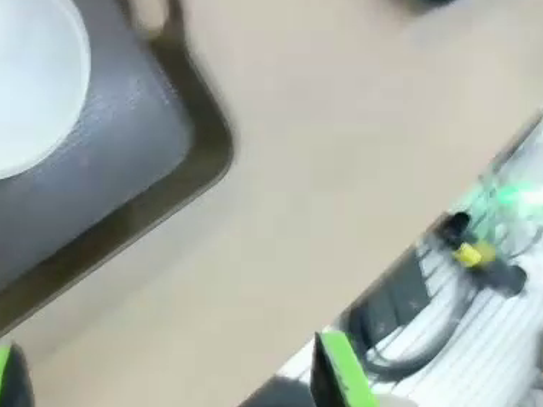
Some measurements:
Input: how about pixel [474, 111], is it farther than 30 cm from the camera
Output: Yes
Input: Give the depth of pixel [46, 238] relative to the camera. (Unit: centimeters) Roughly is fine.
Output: 31 cm
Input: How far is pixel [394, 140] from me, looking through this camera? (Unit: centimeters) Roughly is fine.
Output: 45 cm
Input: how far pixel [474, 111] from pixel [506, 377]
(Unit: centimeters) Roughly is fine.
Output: 52 cm
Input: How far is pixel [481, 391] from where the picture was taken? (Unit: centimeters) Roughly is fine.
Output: 76 cm
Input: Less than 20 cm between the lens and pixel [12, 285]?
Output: No
